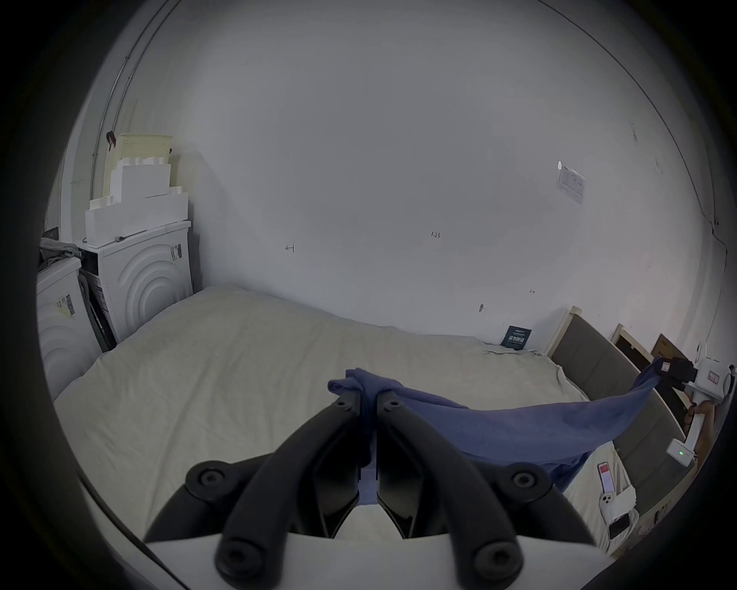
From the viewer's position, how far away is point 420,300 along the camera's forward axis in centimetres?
101.1

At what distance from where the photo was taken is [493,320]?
101.5 cm

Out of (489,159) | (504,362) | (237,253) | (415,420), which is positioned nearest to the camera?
(415,420)

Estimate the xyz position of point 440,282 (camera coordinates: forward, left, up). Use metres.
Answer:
(0.969, -0.327, 0.062)

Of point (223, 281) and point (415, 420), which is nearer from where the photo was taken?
point (415, 420)

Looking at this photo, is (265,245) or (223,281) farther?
(223,281)

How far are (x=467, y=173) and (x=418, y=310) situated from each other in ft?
2.196

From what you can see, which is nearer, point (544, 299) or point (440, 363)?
point (440, 363)

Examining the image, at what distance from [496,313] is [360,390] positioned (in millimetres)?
1113

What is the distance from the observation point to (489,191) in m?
0.785

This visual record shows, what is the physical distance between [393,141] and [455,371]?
3.171ft

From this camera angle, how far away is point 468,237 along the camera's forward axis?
87.7 centimetres

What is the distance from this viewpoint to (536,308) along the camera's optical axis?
38.02 inches

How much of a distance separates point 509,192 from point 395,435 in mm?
1066

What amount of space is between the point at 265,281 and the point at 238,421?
77.7 centimetres

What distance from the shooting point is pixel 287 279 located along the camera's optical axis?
1035mm

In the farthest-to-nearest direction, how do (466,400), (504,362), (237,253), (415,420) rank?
(237,253) > (504,362) > (466,400) > (415,420)

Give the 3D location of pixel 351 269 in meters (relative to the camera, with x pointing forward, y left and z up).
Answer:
(0.985, 0.081, 0.122)

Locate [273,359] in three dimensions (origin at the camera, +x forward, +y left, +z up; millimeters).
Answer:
(653, 316, -209)

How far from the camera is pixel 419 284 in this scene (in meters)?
0.981

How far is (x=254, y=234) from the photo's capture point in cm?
96.3

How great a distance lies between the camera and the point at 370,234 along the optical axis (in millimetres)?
918

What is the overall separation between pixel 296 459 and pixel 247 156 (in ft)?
3.925
